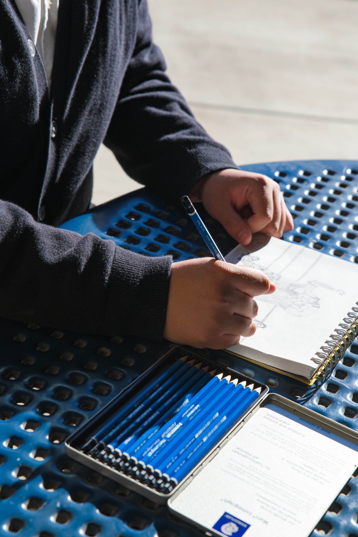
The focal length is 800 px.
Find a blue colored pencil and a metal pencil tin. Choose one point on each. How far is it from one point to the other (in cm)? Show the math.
Blue colored pencil: at (136, 402), depth ~ 78.7 cm
Metal pencil tin: at (124, 397), depth ~ 79.4 cm
Offset across the image ~ 1.2 cm
Depth offset = 79.4 - 78.7 = 0.7 cm
Straight-line distance = sqrt(offset across the image**2 + depth offset**2) = sqrt(1.2**2 + 0.7**2) = 1.4 cm
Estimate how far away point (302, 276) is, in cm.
99.3
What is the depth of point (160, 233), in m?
1.054
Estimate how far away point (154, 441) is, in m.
0.752
